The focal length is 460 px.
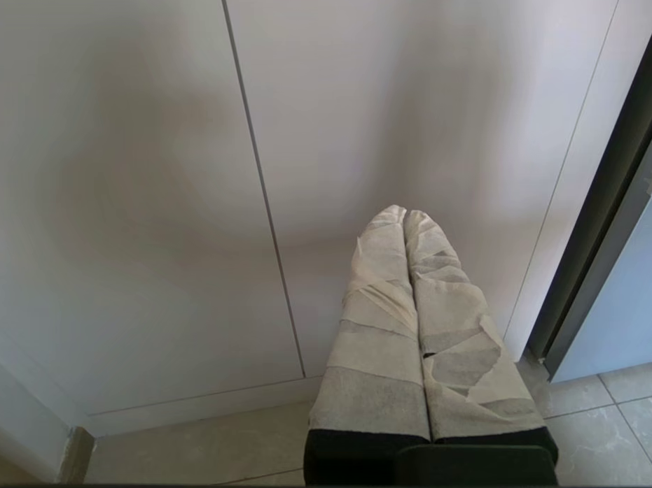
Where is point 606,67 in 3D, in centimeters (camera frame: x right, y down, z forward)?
(35.8, -22.7, 56.7)

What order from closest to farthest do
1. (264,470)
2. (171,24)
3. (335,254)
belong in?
(171,24)
(335,254)
(264,470)

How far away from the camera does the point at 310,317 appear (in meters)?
0.819

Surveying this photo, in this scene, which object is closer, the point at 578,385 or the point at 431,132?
the point at 431,132

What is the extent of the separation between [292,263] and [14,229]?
13.81 inches

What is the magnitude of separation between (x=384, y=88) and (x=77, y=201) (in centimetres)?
38.9

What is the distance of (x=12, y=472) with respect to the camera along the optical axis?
0.740 m

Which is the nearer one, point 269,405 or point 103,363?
point 103,363

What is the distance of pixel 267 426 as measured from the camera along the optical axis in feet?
3.269

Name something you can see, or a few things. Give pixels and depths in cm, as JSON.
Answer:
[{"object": "cabinet doors", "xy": [124, 168], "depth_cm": 55.5}]

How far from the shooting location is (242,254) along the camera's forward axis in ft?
2.248

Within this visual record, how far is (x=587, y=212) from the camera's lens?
77.4cm

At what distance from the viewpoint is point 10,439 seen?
2.421 feet

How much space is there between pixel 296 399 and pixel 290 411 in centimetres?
3.2

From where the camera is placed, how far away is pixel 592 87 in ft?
1.915

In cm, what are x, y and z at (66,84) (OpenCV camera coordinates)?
(-25.9, -15.9, 48.2)

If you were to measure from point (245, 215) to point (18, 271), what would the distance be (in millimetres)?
298

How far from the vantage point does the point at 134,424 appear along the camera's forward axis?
3.112 feet
